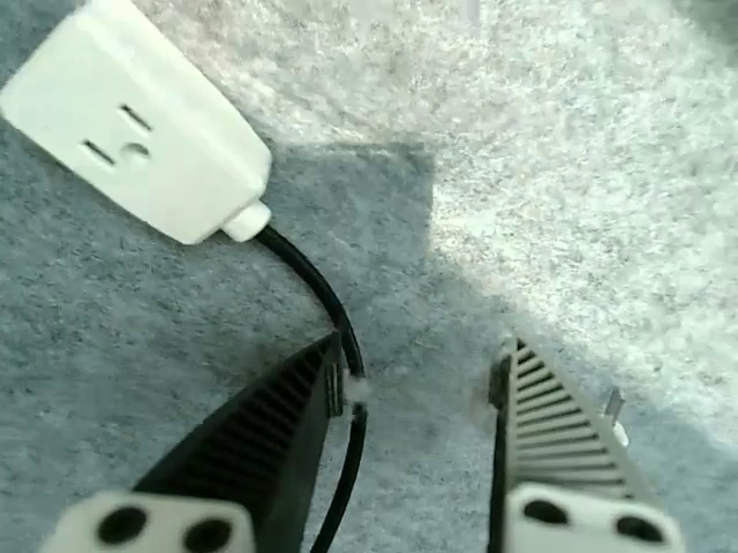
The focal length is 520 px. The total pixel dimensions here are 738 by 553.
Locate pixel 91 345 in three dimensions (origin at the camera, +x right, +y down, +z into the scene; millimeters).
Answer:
(-88, 21, 165)

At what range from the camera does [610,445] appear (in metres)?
0.088

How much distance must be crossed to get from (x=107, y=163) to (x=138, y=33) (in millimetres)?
27

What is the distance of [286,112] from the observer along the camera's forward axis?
0.123 m

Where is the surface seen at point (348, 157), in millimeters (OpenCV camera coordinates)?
(-5, -29, 128)

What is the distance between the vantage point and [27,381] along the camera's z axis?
17.5 cm

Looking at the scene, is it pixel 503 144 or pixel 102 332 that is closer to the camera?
pixel 503 144

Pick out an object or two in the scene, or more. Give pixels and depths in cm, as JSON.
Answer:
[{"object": "white three-hole socket", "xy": [137, 128], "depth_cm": 10.4}]

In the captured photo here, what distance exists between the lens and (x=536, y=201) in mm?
133

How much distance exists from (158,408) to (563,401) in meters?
0.137

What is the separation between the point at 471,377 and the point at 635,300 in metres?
0.053

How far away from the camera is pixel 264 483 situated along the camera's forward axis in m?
0.085

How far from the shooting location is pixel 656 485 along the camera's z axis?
0.194 meters

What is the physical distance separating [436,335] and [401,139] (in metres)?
0.061

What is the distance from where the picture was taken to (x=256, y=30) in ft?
0.374

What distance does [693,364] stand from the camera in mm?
161

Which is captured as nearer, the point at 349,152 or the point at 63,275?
the point at 349,152

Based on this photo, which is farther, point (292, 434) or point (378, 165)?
point (378, 165)
